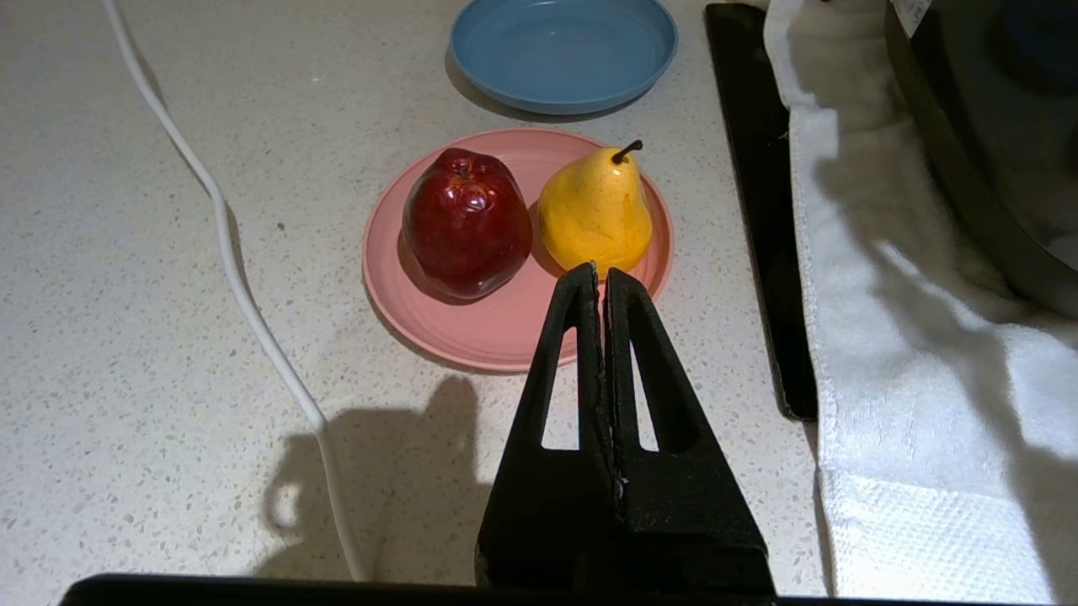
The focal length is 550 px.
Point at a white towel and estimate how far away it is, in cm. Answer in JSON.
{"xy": [945, 360], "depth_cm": 29.8}
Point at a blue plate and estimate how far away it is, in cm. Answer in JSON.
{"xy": [563, 57], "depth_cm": 45.0}
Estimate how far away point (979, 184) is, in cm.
29.9
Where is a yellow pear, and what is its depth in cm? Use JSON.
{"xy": [593, 204], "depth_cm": 27.6}
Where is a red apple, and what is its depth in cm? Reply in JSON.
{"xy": [466, 211], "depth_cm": 25.9}
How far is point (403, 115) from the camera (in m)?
0.41
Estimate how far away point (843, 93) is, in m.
0.42
